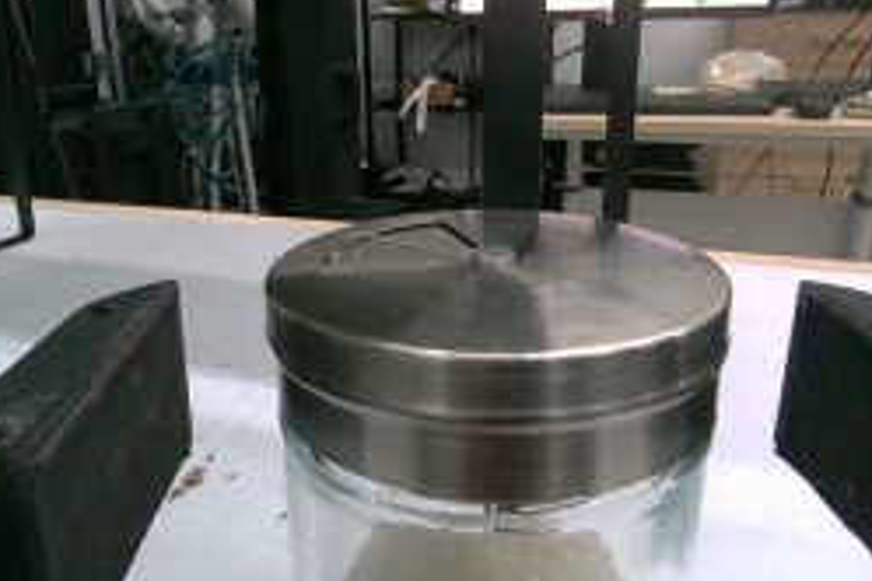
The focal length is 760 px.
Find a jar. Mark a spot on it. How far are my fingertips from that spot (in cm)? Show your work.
Where the fingertips would meet: pixel (473, 322), depth ≈ 11.2 cm
Jar: pixel (495, 456), depth ≈ 6.4 cm
Forward = object depth - fingertip depth = 6.4 - 11.2 = -4.8 cm
Right of the fingertips ≈ -0.2 cm
Down from the fingertips ≈ 0.8 cm
Total distance = √(forward² + right² + down²) = √((-4.8)² + (-0.2)² + 0.8²) = 4.9 cm
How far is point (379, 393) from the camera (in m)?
0.065
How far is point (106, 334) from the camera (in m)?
0.082
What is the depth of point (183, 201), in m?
2.225
